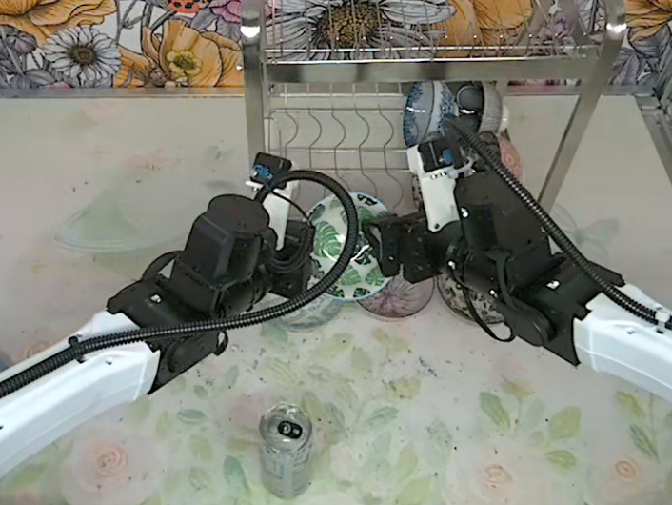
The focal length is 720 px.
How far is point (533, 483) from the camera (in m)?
0.84
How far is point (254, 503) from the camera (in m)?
0.82
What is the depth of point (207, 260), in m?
0.61
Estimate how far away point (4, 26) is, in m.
1.16
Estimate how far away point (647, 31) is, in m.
1.19
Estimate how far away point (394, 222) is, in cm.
75.0
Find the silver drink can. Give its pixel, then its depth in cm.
(286, 429), 72.8 cm
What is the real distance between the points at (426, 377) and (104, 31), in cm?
72.2
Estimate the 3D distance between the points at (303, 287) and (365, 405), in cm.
24.9
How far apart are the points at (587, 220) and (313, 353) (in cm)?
46.0
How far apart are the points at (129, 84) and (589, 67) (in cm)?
77.4
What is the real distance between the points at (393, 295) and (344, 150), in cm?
24.6
